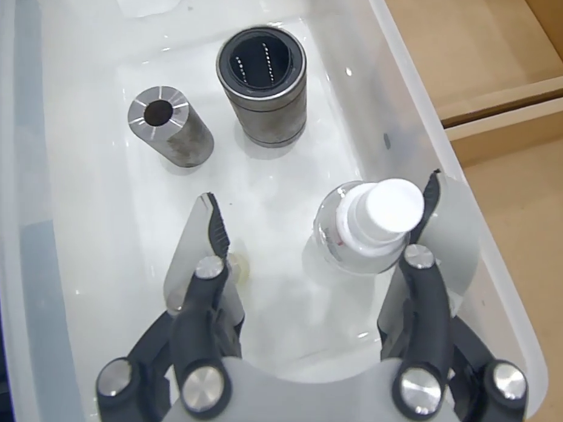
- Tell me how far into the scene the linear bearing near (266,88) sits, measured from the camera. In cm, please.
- Roughly 16.3 centimeters.
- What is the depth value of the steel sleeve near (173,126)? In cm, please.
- Roughly 17.5 centimeters.
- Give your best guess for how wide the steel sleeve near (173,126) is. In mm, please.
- Roughly 37 millimeters.
